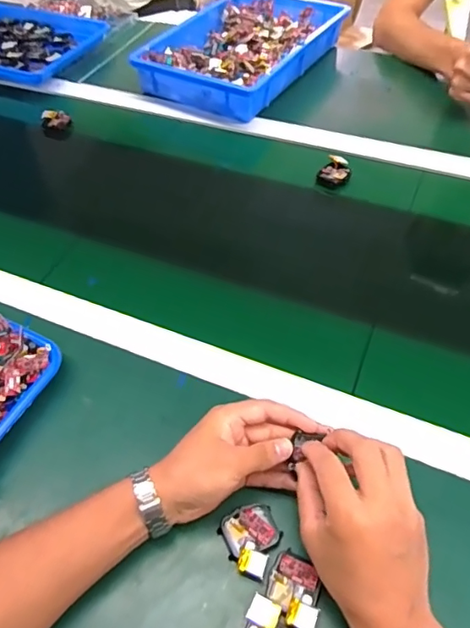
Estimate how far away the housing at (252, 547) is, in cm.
42.7
